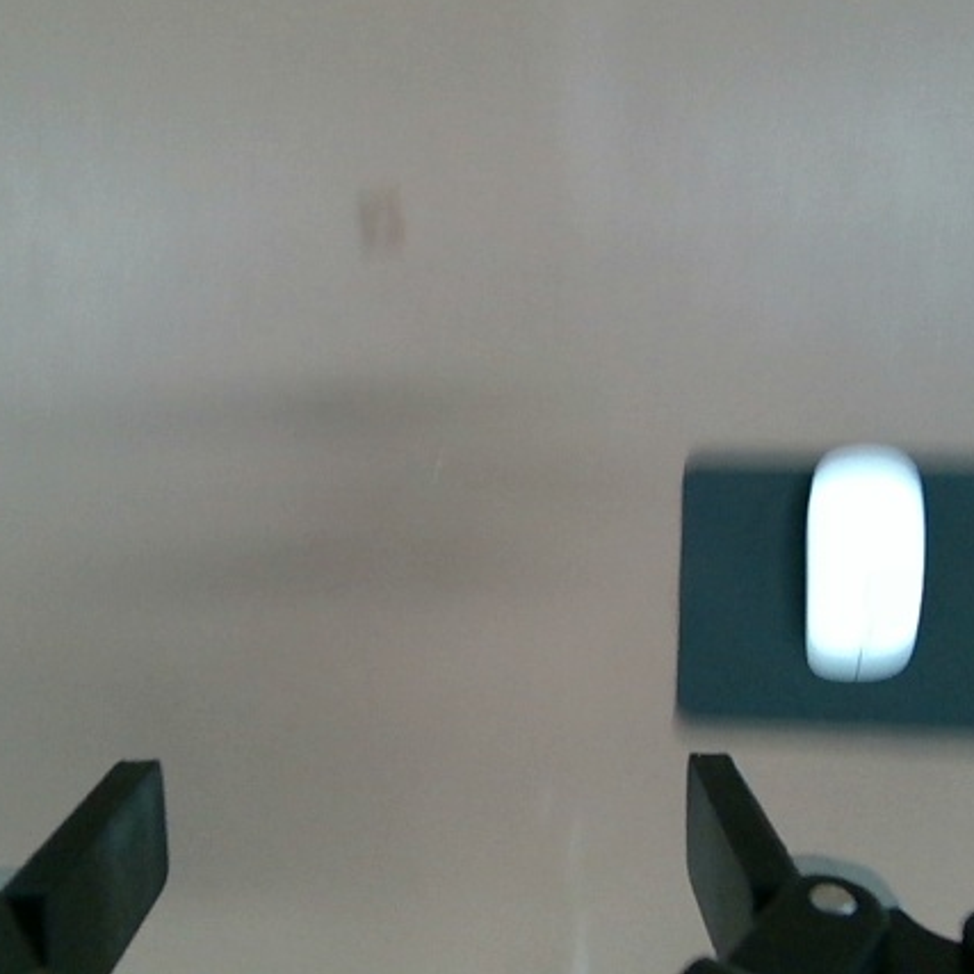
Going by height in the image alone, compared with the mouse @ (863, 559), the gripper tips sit lower.
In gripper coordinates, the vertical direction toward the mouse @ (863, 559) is down.
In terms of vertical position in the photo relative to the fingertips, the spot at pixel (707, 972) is further down.
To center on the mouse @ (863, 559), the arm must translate right.
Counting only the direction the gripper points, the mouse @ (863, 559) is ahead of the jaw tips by 29.4 centimeters.
